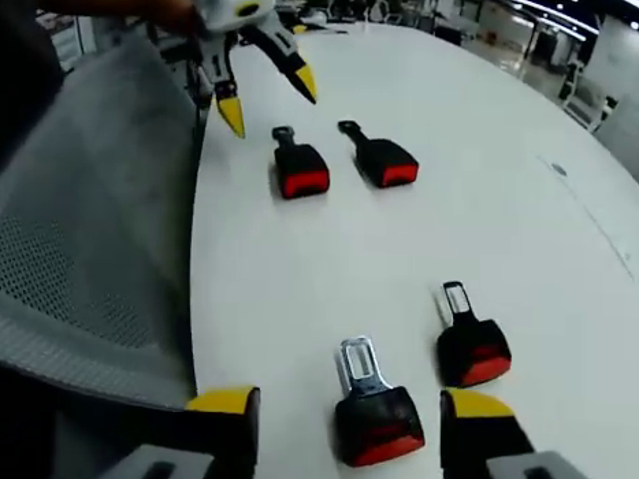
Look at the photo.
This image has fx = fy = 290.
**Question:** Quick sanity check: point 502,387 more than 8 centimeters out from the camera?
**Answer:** yes

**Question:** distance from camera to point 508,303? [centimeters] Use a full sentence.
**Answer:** Measured from the camera, point 508,303 is 22.2 centimeters away.

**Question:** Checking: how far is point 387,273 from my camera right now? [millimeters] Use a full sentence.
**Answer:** Along the camera's viewing axis, point 387,273 is 241 millimeters out.

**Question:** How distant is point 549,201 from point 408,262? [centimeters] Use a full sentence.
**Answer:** Point 408,262 and point 549,201 sit about 28.6 centimeters from each other.

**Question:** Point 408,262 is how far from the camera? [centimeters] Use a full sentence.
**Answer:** From the viewpoint of this photo, point 408,262 is 24.9 centimeters away.

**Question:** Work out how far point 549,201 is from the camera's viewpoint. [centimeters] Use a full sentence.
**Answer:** In this image, the depth of point 549,201 is roughly 33.0 centimeters.

